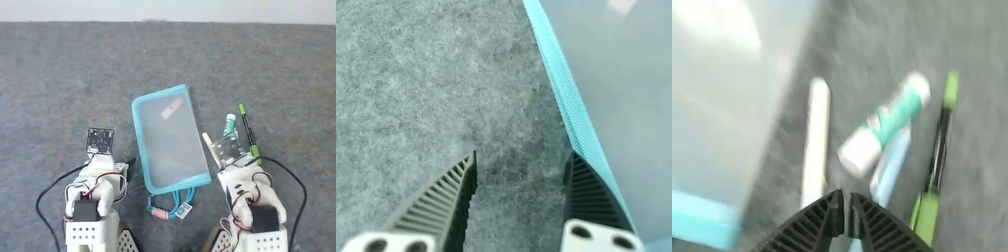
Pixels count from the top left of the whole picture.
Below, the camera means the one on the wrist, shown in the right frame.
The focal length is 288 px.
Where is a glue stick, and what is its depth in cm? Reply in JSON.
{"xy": [887, 121], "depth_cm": 18.8}
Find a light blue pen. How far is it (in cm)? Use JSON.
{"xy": [889, 168], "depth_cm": 19.4}
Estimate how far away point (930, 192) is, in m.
0.20
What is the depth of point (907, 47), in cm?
22.9
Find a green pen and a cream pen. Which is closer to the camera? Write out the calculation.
Green pen: pixel (940, 142), depth ≈ 21.4 cm
Cream pen: pixel (816, 138), depth ≈ 17.8 cm
Depths: 17.8 < 21.4
Closer: cream pen
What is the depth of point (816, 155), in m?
0.18
